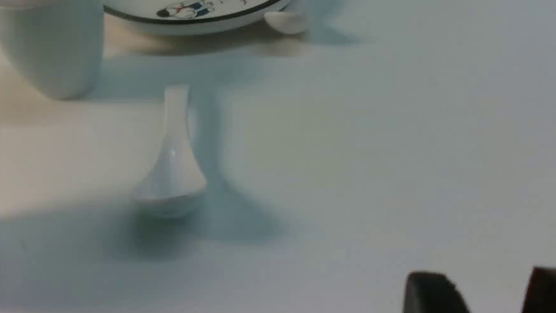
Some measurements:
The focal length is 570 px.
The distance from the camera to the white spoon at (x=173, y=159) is 34.3 cm.
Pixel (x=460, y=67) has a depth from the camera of 41.2 cm.
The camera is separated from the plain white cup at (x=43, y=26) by 34.5 cm.
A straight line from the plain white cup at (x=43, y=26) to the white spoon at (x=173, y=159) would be 11.1 cm long.
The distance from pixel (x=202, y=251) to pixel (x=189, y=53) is 19.5 cm.
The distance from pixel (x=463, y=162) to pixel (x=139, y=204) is 18.7 cm.
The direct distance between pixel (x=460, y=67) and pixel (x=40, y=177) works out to 29.0 cm.
